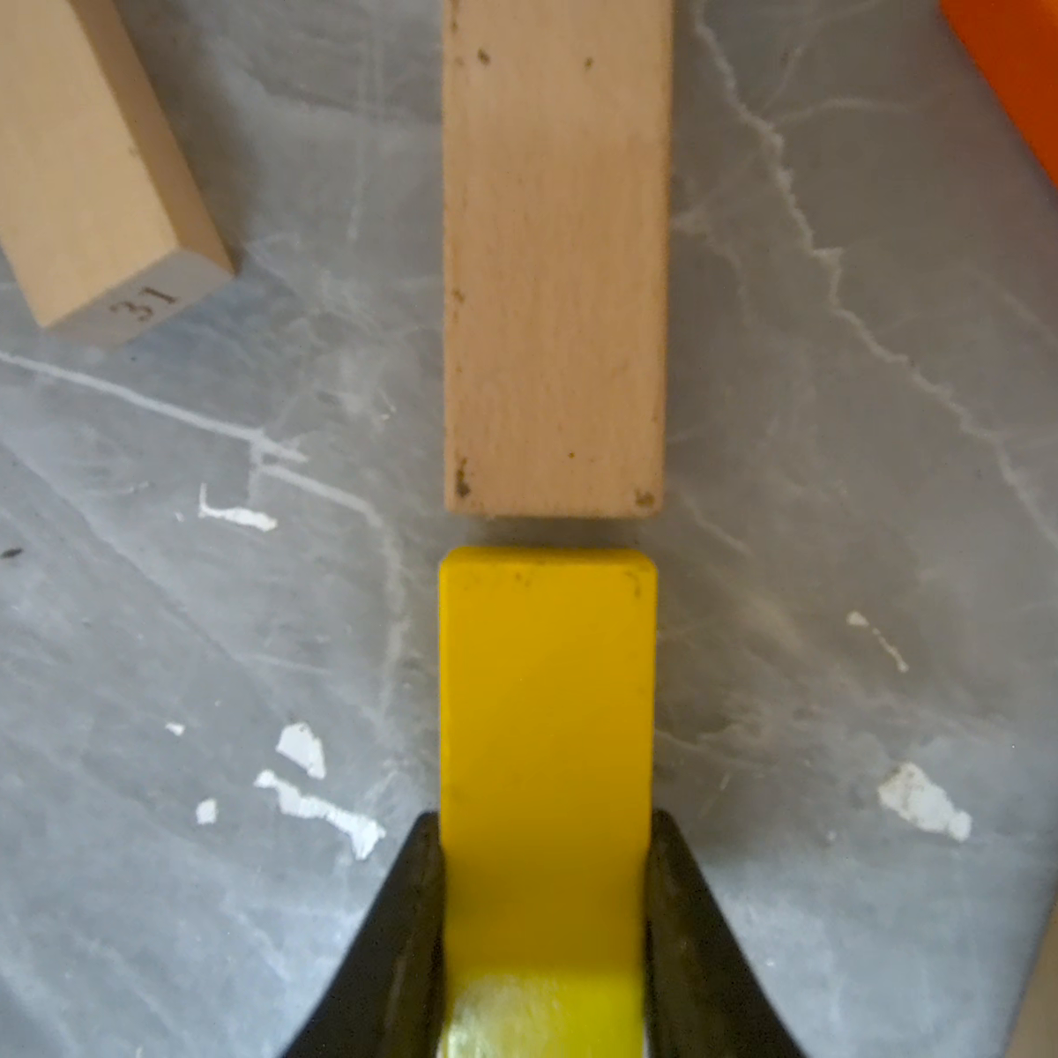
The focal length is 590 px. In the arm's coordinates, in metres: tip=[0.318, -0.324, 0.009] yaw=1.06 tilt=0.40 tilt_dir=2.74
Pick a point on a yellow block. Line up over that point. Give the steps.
Yellow block: pixel (546, 697)
Where the gripper would land: (531, 846)
Gap right in the image ~ 0.004 m
Gap up in the image ~ 0.028 m
Image right, in the arm's axes = (cos(yaw), sin(yaw)) = (cos(1.06), sin(1.06)) = (0.489, 0.872)
Image up, in the arm's axes = (-sin(yaw), cos(yaw)) = (-0.872, 0.489)
Move = gap right * image right + gap up * image up = 0.004 * (0.489, 0.872) + 0.028 * (-0.872, 0.489) = (-0.022, 0.017) m
Goal = tip + move = (0.318, -0.324) + (-0.022, 0.017) = (0.296, -0.307) m
Distance to move = sqrt((-0.022)**2 + 0.017**2) = 0.028 m
Lined up before moving (within 0.02 m)? 0.028 >= 0.02, so no
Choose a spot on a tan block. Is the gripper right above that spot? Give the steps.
Tan block: pixel (555, 276)
Where the gripper would land: (531, 846)
Gap right in the image ~ 0.005 m
Gap up in the image ~ 0.079 m
Image right, in the arm's axes = (cos(yaw), sin(yaw)) = (cos(1.06), sin(1.06)) = (0.489, 0.872)
Image up, in the arm's axes = (-sin(yaw), cos(yaw)) = (-0.872, 0.489)
Move = gap right * image right + gap up * image up = 0.005 * (0.489, 0.872) + 0.079 * (-0.872, 0.489) = (-0.066, 0.043) m
Goal = tip + move = (0.318, -0.324) + (-0.066, 0.043) = (0.252, -0.281) m
Distance to move = sqrt((-0.066)**2 + 0.043**2) = 0.079 m
Lined up (within 0.02 m)? 0.079 >= 0.02, so no
